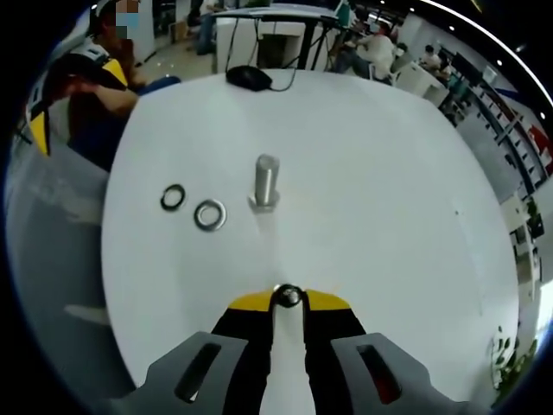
**How far off is pixel (257, 164) from whoever took this picture? Use a full sentence.**
Pixel (257, 164) lies at roughly 14.3 centimetres from the camera.

**closer one? pixel (382, 118) / pixel (277, 64)
Use a full sentence.**
In this photo, of pixel (382, 118) and pixel (277, 64), the one closer to the camera is pixel (382, 118).

**Checking: how far is pixel (310, 195) from pixel (242, 280)? Use a full sentence.**
Going straight from pixel (310, 195) to pixel (242, 280) covers 12.1 centimetres.

**Now find how far pixel (277, 64) is from pixel (257, 164). Use a full sentence.**
The segment joining pixel (257, 164) and pixel (277, 64) has a length of 236.9 centimetres.

**Estimate how far from the lens pixel (242, 280) is. Use a full sentence.**
In camera coordinates, pixel (242, 280) has a depth of 16.3 centimetres.

**Is it the case that pixel (310, 195) lies farther from the camera than pixel (242, 292)?**
yes

**Report the depth value at pixel (212, 293). Use a full sentence.**
From where the picture was taken, pixel (212, 293) is about 15.3 centimetres away.

